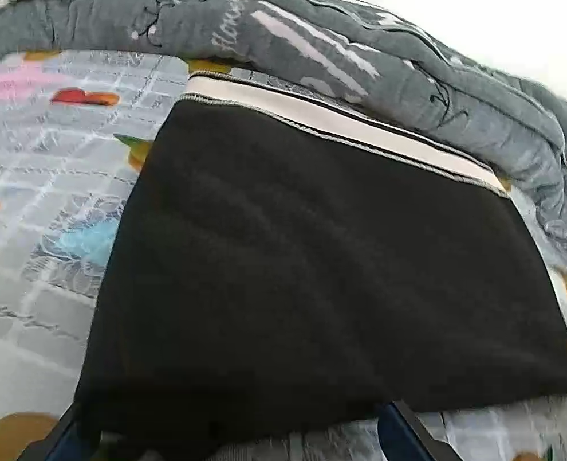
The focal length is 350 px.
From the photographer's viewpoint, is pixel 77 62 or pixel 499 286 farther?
pixel 77 62

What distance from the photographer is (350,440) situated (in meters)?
0.11

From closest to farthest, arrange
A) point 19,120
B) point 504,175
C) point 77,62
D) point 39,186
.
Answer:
point 39,186, point 19,120, point 77,62, point 504,175

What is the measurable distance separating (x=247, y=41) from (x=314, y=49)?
83 millimetres

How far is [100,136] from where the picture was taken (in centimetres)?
24.9

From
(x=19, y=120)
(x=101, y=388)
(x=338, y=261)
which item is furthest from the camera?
(x=19, y=120)

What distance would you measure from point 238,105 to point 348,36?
285mm

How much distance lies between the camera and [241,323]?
0.11 meters

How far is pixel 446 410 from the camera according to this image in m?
0.13

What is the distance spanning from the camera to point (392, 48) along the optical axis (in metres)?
0.43

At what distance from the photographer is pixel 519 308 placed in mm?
189

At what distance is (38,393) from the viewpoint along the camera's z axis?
3.46 inches

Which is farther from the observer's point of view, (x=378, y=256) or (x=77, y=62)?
(x=77, y=62)

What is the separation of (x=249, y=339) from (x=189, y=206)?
0.07m

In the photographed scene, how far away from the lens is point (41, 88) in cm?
32.0

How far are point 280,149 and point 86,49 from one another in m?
0.40

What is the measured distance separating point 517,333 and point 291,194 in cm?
15.5

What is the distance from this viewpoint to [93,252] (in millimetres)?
150

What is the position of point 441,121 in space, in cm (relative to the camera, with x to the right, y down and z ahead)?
(22.7, -16.6, 45.8)

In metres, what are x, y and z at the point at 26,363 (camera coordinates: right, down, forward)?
(-0.091, 0.043, 0.094)

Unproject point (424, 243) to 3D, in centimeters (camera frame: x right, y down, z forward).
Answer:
(8.2, 0.5, 19.6)

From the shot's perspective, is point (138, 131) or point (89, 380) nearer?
point (89, 380)

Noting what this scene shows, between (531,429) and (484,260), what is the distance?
0.11 m
